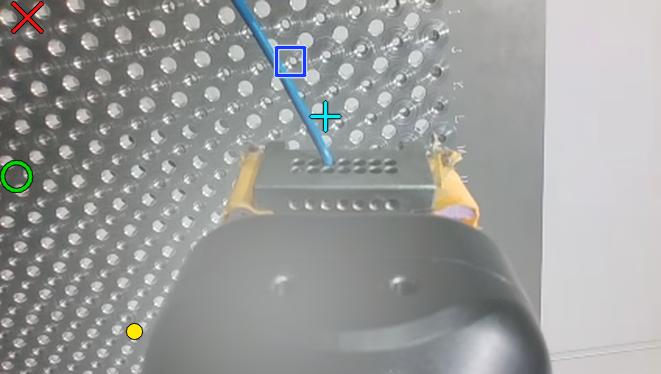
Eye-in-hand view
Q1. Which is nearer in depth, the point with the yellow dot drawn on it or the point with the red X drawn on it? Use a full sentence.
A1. In this photo, of the point with the yellow dot drawn on it and the point with the red X drawn on it, the one closer to the camera is the point with the red X drawn on it.

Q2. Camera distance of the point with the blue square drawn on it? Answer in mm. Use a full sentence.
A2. In this image, the depth of the point with the blue square drawn on it is roughly 270mm.

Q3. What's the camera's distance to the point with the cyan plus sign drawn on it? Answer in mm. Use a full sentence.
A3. From the viewpoint of this photo, the point with the cyan plus sign drawn on it is 282mm away.

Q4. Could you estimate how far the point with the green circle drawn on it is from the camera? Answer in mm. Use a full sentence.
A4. The distance from the camera to the point with the green circle drawn on it is 302mm.

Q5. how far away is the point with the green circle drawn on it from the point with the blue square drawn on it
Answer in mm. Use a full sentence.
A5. The actual distance between the point with the blue square drawn on it and the point with the green circle drawn on it is close to 194mm.

